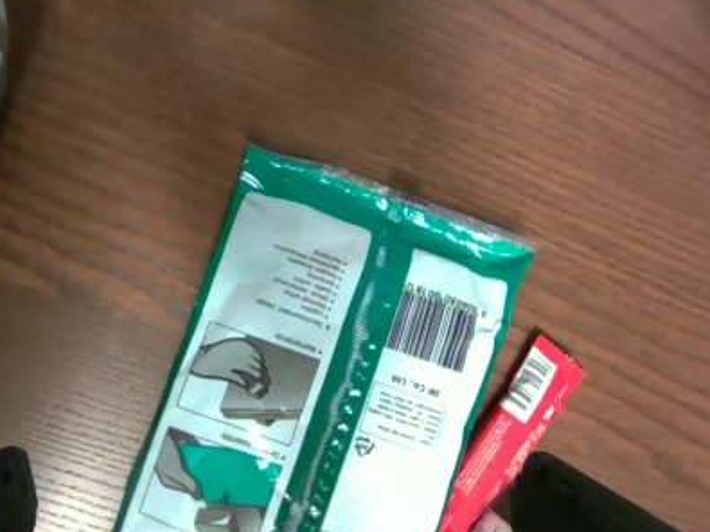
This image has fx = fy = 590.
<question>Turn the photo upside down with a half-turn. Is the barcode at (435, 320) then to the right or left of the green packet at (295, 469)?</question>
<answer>left</answer>
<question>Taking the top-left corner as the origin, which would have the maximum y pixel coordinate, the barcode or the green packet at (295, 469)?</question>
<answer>the green packet</answer>
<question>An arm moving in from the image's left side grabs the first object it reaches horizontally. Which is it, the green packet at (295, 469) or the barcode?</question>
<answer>the green packet</answer>
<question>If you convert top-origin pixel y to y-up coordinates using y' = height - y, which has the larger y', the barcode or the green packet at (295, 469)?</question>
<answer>the barcode</answer>
